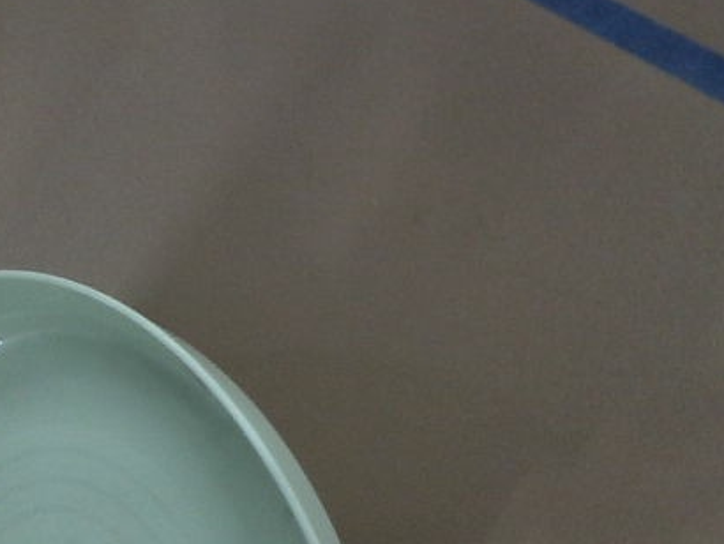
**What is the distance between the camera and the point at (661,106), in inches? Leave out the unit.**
8.1

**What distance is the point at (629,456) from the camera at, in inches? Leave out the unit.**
7.7

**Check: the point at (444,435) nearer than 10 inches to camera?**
yes

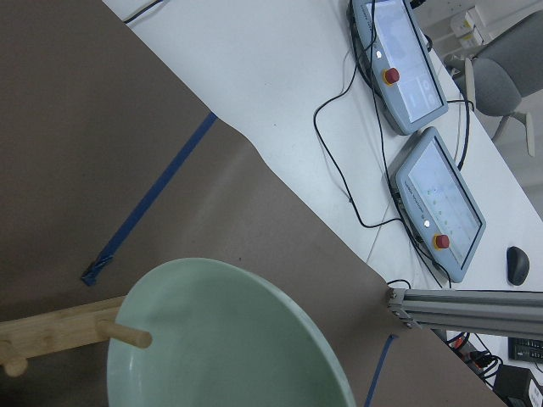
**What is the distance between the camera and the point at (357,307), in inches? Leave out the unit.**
21.3

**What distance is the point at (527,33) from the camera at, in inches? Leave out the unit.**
53.6

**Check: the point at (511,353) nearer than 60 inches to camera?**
yes

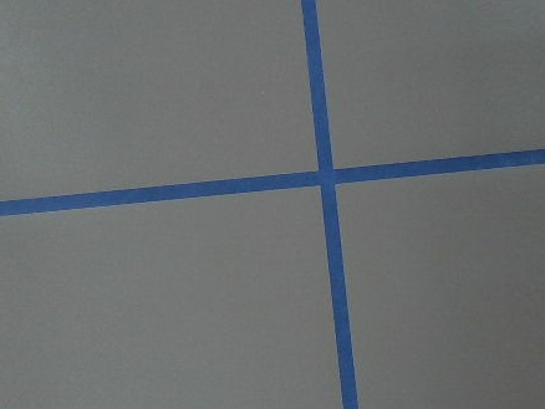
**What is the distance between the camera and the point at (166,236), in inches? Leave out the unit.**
16.2

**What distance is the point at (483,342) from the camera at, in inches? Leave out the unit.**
15.6

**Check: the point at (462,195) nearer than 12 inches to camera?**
no

